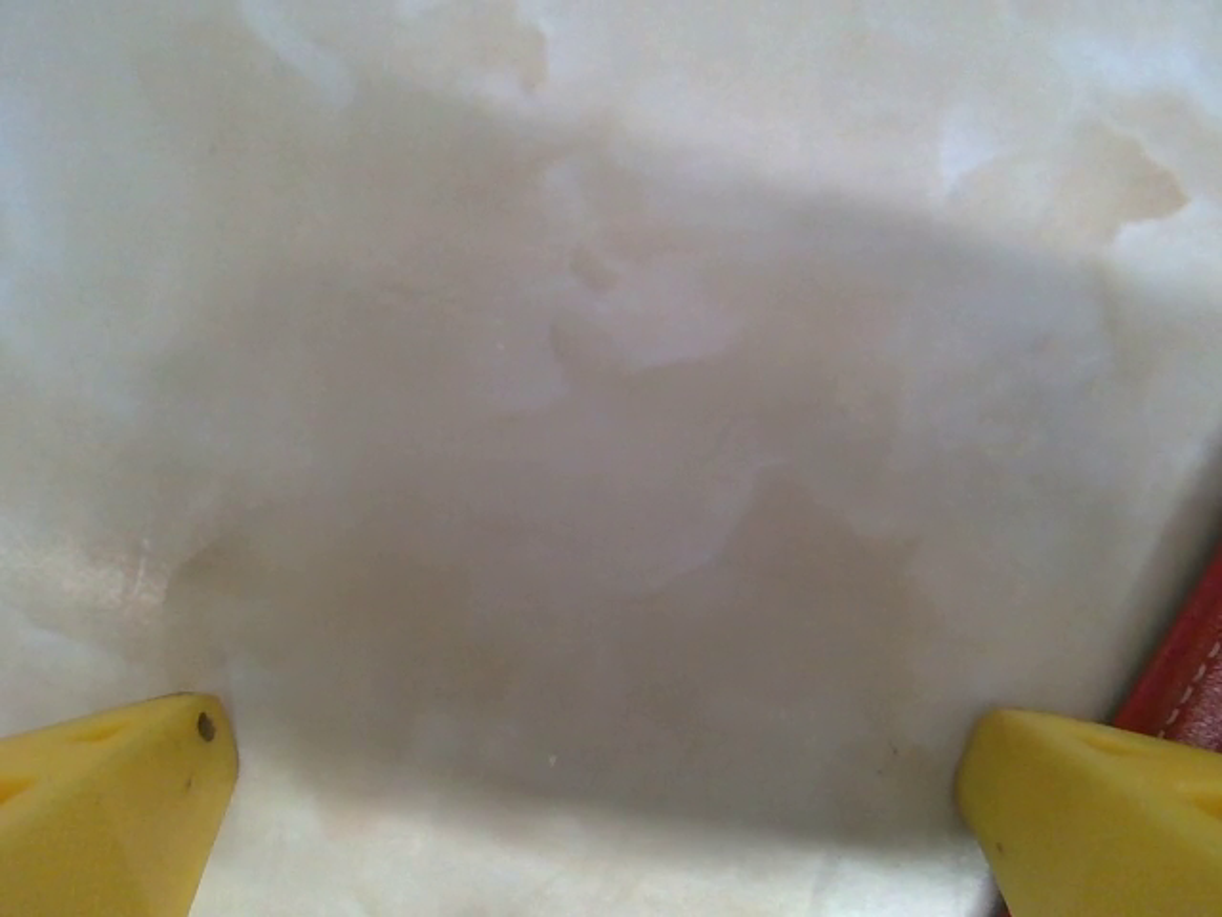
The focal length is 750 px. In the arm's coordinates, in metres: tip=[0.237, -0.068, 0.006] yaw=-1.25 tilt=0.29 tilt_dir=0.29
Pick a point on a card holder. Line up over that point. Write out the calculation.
Card holder: pixel (1188, 671)
Spot straight below the gripper: (604, 739)
Offset right in the image ~ 0.065 m
Offset up in the image ~ 0.012 m
Image right, in the arm's axes = (cos(yaw), sin(yaw)) = (cos(-1.25), sin(-1.25)) = (0.315, -0.949)
Image up, in the arm's axes = (-sin(yaw), cos(yaw)) = (0.949, 0.315)
Move = offset right * image right + offset up * image up = 0.065 * (0.315, -0.949) + 0.012 * (0.949, 0.315) = (0.032, -0.058) m
Goal = tip + move = (0.237, -0.068) + (0.032, -0.058) = (0.269, -0.126) m
Distance to move = sqrt(0.032**2 + (-0.058)**2) = 0.066 m
Lined up to begin with (within 0.02 m)? 0.066 >= 0.02, so no
